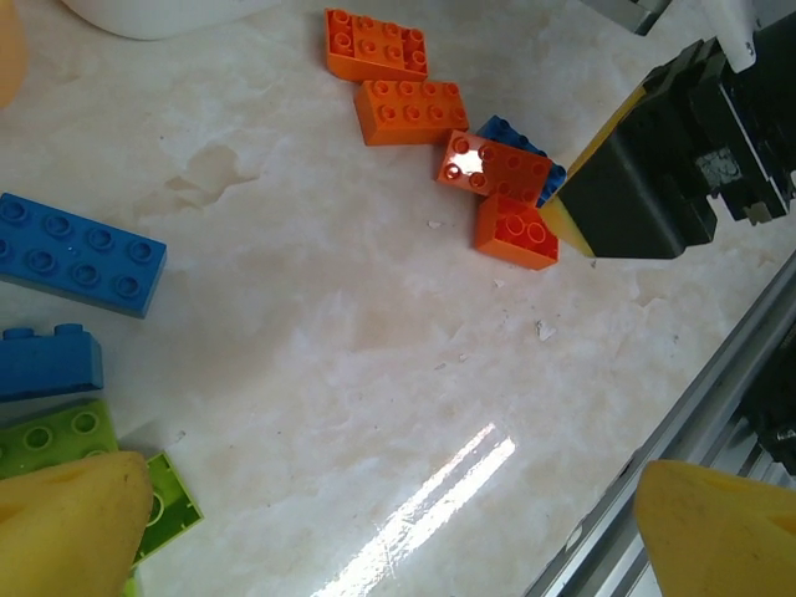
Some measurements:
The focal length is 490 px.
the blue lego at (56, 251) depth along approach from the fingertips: 11.4 cm
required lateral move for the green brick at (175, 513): left
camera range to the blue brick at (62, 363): 17.7 cm
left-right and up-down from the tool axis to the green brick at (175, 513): left: 8.5 cm, then down: 8.5 cm
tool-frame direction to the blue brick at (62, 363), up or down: down
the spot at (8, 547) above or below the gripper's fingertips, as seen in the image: below
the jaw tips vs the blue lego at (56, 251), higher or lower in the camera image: lower
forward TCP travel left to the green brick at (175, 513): 6.5 cm
